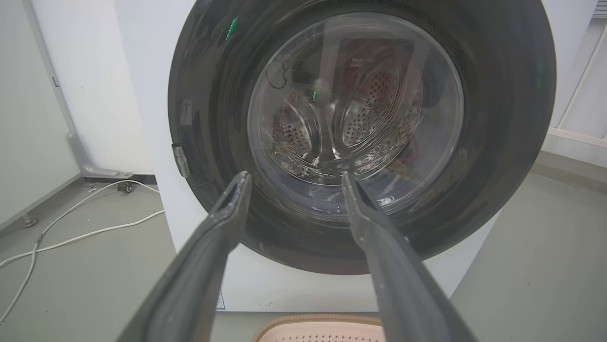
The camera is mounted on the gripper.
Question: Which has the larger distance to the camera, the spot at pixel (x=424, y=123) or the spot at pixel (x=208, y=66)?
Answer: the spot at pixel (x=424, y=123)

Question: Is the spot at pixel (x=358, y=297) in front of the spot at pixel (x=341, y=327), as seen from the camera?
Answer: nope

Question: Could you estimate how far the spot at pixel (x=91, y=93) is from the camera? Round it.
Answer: 81 centimeters

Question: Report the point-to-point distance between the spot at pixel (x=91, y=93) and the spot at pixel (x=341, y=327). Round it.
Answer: 108 centimeters

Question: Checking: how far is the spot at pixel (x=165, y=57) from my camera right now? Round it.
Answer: 28 centimeters

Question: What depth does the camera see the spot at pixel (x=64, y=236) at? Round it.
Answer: 79 centimeters

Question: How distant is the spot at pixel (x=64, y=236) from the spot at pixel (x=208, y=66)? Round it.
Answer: 98 centimeters

